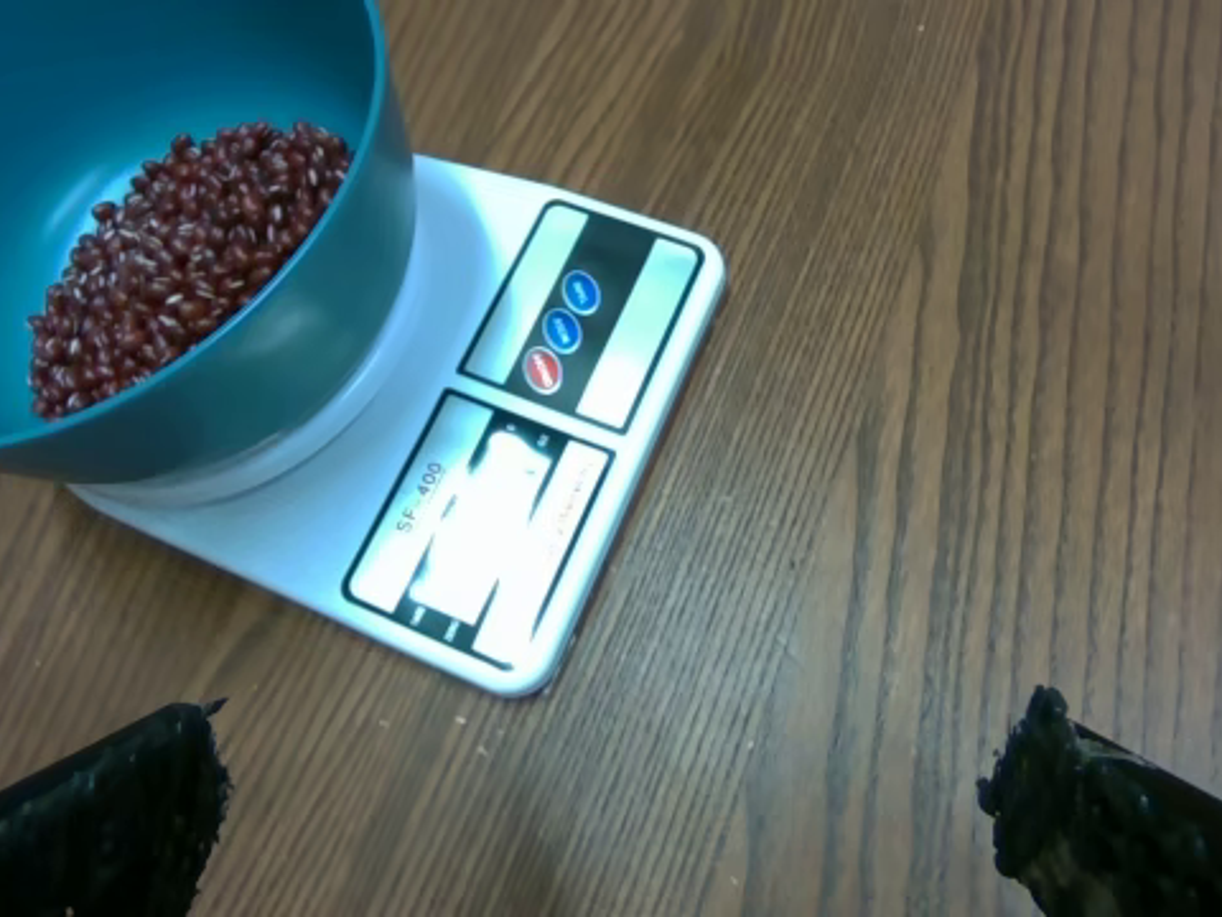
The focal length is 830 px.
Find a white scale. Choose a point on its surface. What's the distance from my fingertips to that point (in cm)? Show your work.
Where the fingertips would meet: at (617, 754), depth ≈ 9.5 cm
White scale: at (423, 513), depth ≈ 23.6 cm
Forward = object depth - fingertip depth = 23.6 - 9.5 = 14.1 cm
Right of the fingertips ≈ -5.7 cm
Down from the fingertips ≈ -1.9 cm
Distance = √(forward² + right² + down²) = √(14.1² + (-5.7)² + (-1.9)²) = 15.3 cm
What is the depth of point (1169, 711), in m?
0.207
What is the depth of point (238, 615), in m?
0.255
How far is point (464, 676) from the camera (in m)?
0.220
